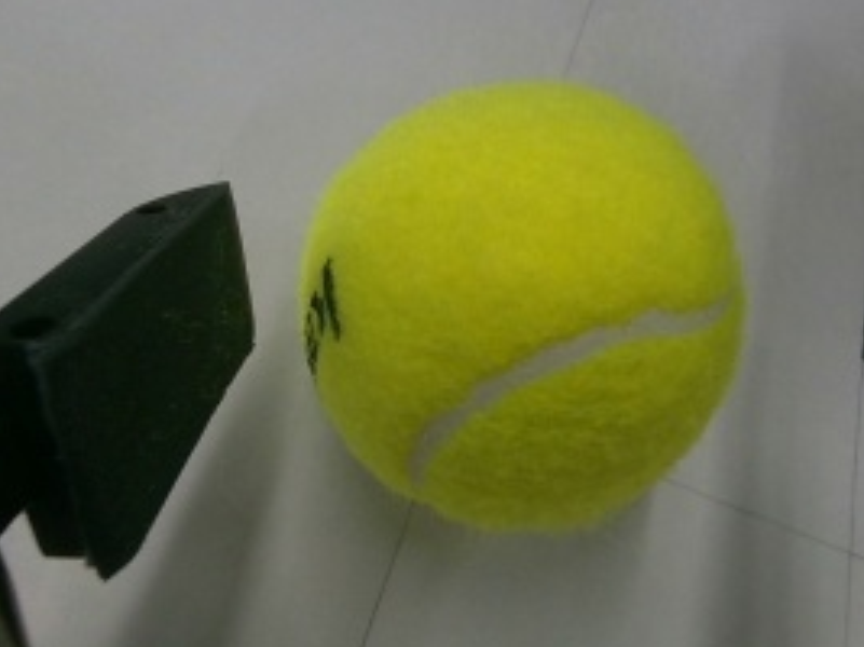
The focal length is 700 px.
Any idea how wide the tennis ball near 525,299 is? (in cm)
5.8cm.
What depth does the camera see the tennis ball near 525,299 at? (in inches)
3.1in.
